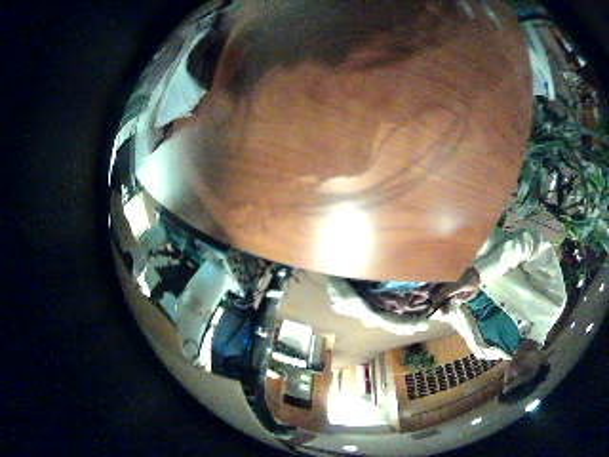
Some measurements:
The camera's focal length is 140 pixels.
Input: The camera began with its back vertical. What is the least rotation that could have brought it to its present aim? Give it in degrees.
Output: 49
